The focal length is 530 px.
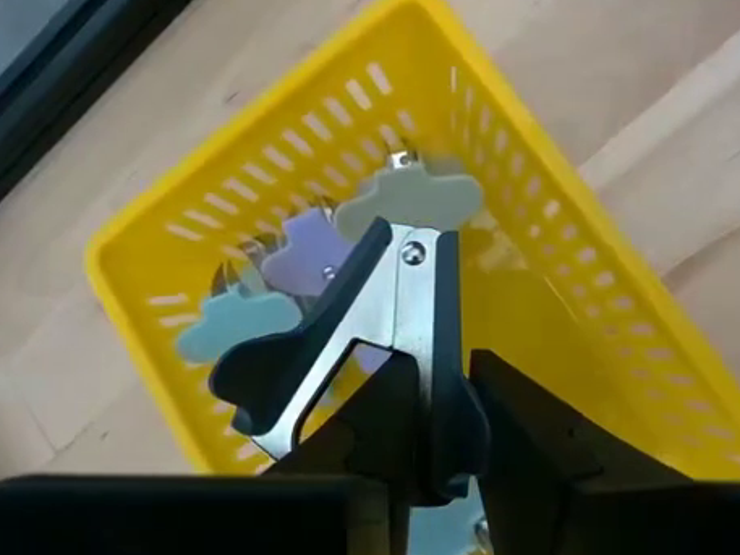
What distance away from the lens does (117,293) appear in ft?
0.478

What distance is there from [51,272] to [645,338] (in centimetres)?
21.7

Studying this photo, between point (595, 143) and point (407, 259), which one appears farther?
point (595, 143)

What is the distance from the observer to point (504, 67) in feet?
0.569

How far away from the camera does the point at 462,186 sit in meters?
0.134

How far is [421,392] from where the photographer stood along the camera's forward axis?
99mm

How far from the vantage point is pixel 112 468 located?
0.204 meters

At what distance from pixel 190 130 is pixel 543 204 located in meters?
0.140

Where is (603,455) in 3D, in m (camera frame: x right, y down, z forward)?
(0.029, 0.022, 0.063)

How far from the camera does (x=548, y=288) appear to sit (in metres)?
0.163

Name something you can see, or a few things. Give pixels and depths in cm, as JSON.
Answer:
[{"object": "stapler remover", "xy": [402, 301], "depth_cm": 10.9}, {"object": "yellow basket", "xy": [599, 269], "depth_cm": 12.5}]

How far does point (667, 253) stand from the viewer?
0.159m

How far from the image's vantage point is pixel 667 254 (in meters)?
0.159

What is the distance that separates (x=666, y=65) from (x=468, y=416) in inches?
5.30

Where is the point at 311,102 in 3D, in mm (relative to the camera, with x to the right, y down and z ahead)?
(-15, -46, 139)

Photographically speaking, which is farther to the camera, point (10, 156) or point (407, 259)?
point (10, 156)

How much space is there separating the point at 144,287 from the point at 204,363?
0.091 ft

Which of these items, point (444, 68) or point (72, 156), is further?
point (72, 156)
